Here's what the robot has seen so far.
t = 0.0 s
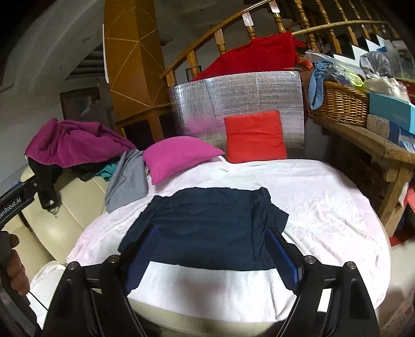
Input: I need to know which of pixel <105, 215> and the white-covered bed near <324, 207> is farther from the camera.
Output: Pixel <105, 215>.
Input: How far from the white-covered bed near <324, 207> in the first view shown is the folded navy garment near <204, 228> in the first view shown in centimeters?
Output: 42.4 cm.
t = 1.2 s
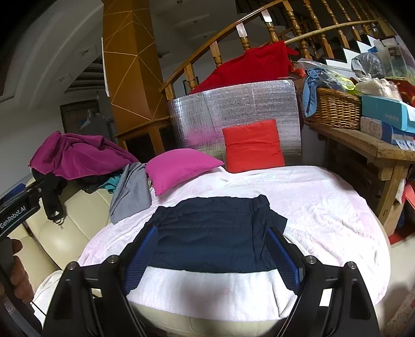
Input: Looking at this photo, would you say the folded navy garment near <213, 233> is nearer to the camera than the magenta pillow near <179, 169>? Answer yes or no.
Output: Yes.
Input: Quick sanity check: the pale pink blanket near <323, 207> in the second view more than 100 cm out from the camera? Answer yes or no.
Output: No.
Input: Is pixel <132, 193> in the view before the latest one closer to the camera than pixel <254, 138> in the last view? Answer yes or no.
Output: Yes.
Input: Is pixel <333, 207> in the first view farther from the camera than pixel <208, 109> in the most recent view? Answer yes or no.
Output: No.
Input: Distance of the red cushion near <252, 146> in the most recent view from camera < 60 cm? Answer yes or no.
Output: No.
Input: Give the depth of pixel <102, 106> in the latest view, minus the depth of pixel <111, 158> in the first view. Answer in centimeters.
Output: 283.8 cm.
